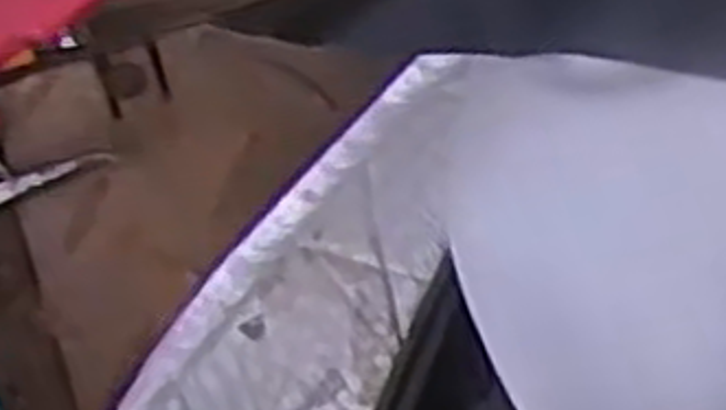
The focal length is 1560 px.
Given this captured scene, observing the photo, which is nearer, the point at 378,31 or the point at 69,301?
the point at 378,31

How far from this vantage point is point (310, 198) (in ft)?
1.411

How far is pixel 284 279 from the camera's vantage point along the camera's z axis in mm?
428

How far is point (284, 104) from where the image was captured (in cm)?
43.7

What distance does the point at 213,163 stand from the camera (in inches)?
17.22

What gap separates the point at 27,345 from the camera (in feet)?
1.477

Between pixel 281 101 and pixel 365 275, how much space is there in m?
0.057

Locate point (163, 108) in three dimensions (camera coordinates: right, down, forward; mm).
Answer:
(-56, -27, 436)

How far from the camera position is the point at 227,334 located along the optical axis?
0.433 meters

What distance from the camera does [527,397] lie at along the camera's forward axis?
1.125ft

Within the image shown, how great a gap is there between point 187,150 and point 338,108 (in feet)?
0.144

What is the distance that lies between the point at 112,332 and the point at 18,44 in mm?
86

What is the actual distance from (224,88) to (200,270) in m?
0.052

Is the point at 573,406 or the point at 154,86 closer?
the point at 573,406

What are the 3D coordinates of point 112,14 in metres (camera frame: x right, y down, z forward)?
(-0.160, -0.122, 0.994)

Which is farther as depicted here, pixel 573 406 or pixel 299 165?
pixel 299 165

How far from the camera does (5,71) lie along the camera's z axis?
1.440 ft

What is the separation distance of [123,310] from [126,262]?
0.049 feet

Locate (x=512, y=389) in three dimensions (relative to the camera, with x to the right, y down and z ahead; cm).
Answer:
(3.2, 4.0, 34.0)

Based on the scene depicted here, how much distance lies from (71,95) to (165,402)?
91 millimetres

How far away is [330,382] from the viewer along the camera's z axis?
1.372ft
